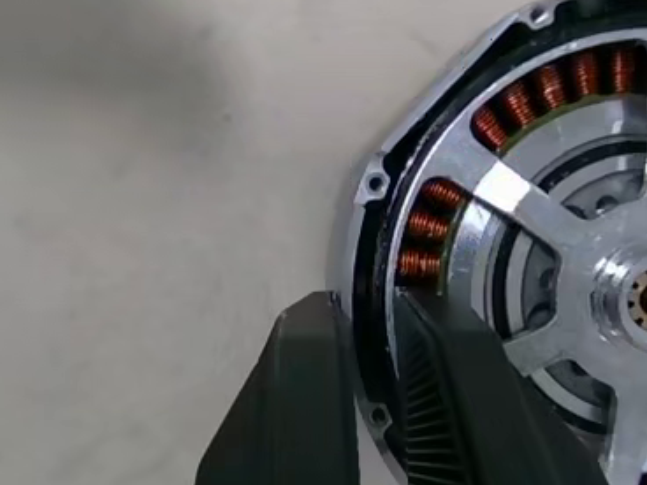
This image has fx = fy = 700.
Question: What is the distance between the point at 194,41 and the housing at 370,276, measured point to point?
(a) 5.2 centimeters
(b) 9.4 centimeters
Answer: (a)

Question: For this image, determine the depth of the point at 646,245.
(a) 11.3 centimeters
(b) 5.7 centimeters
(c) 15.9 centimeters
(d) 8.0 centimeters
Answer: (a)

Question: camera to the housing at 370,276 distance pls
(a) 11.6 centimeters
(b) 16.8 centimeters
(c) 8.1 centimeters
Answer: (a)

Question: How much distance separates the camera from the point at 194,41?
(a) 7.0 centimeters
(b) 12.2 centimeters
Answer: (b)

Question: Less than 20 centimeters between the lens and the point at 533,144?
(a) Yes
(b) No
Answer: (a)

